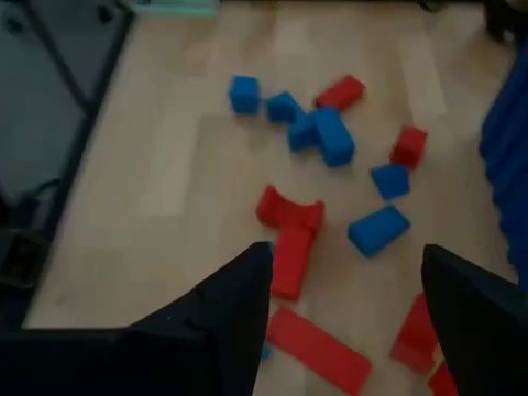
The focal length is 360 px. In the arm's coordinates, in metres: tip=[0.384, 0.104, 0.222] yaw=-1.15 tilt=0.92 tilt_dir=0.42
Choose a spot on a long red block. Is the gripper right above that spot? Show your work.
Long red block: at (290, 262)
Spot straight below the gripper: (321, 361)
Error right in the picture ≈ -0.026 m
Error up in the picture ≈ 0.076 m
Picture right, in the arm's axes = (cos(yaw), sin(yaw)) = (cos(-1.15), sin(-1.15)) = (0.408, -0.913)
Picture up, in the arm's axes = (-sin(yaw), cos(yaw)) = (0.913, 0.408)
Move = error right * picture right + error up * picture up = -0.026 * (0.408, -0.913) + 0.076 * (0.913, 0.408) = (0.059, 0.055) m
Target = tip + move = (0.384, 0.104) + (0.059, 0.055) = (0.443, 0.159) m
Length of the move = sqrt(0.059^2 + 0.055^2) = 0.081 m
Lined up (within 0.02 m)? 0.081 >= 0.02, so no
